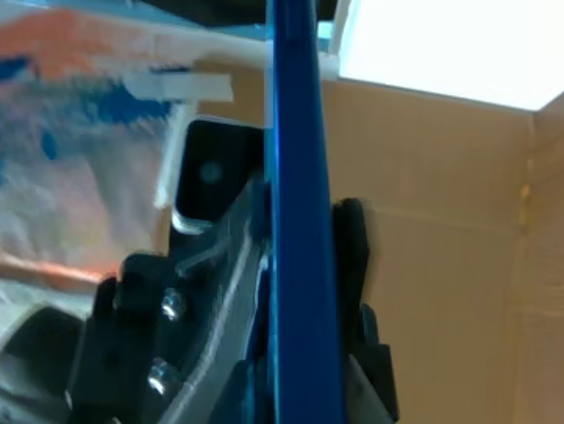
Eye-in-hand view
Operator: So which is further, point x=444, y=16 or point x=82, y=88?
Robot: Point x=82, y=88
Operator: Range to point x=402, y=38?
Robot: About 766 mm
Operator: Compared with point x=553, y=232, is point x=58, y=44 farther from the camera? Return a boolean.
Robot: True
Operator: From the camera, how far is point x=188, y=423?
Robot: About 115 mm
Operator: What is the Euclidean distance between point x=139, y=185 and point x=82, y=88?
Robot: About 203 mm
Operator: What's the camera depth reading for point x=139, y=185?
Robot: About 853 mm
